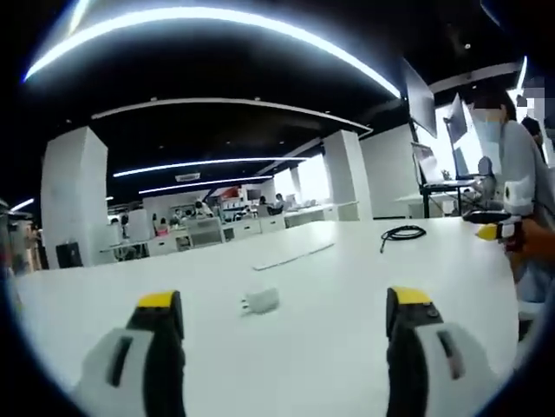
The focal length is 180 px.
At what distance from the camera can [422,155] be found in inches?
29.71

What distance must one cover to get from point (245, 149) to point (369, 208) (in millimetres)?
3790

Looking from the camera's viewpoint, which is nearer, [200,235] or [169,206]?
[200,235]

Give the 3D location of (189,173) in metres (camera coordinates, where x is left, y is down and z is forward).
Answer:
(2.906, -1.086, 5.243)

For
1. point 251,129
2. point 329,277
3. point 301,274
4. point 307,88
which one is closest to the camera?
point 329,277

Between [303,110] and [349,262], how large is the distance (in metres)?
3.543

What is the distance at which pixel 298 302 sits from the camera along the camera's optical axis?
288mm

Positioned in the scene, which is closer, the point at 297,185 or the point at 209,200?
the point at 209,200

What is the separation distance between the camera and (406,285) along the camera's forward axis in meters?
0.242

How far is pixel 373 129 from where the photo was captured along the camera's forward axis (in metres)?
4.625

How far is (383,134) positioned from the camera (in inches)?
176.22

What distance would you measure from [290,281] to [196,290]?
9.07 inches

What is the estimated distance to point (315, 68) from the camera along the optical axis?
215.0 cm

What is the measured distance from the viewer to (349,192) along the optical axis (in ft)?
15.010

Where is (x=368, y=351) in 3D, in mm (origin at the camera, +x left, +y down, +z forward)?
(-97, 158, 136)

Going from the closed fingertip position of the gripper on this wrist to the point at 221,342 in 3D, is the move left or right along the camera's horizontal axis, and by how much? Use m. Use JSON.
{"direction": "left", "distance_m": 0.079}

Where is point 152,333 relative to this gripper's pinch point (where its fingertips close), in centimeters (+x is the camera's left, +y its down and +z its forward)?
(5.5, 0.6, -7.3)

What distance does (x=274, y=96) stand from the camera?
9.067 feet

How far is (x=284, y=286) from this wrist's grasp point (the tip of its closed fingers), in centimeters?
27.1

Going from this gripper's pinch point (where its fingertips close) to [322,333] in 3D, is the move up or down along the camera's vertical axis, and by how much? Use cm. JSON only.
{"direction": "down", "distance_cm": 11.3}

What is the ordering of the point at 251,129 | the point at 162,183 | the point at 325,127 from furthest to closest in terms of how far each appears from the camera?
the point at 162,183, the point at 325,127, the point at 251,129

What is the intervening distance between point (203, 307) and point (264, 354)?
0.188 m

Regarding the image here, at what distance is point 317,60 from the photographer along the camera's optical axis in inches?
77.43

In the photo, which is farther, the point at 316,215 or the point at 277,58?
the point at 316,215

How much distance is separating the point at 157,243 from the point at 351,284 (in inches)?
90.89

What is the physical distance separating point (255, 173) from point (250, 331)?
6.285 metres

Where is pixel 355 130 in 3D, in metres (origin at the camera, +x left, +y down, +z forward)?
(-2.194, -2.259, 4.743)
